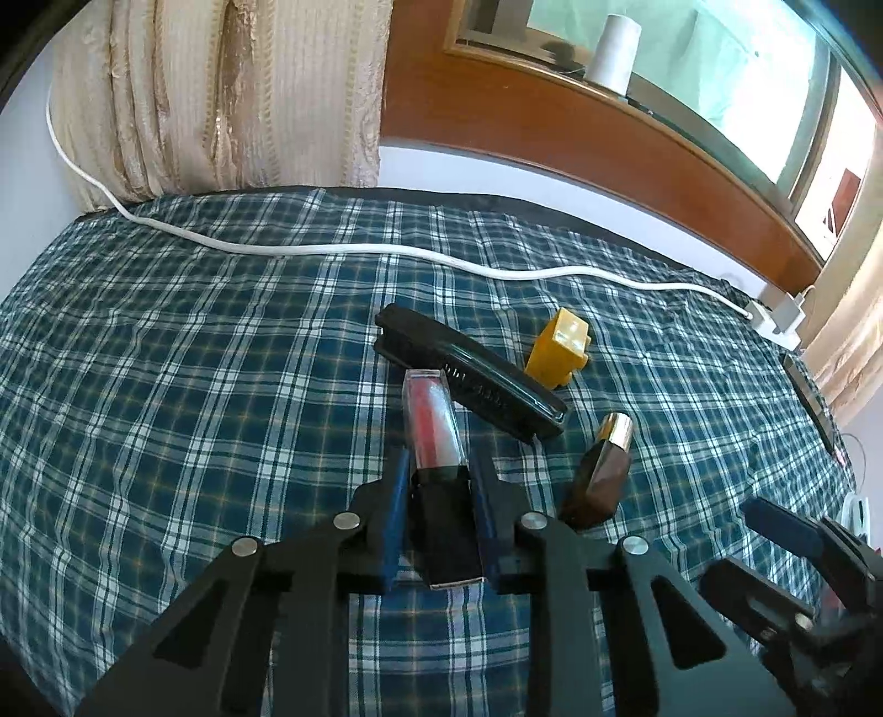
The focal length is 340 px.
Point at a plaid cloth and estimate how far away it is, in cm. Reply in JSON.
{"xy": [188, 396], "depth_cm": 13.3}
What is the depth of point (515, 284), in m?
0.232
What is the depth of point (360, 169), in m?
0.285
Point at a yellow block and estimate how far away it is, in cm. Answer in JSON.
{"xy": [559, 354], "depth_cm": 15.9}
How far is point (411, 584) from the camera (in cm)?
10.5
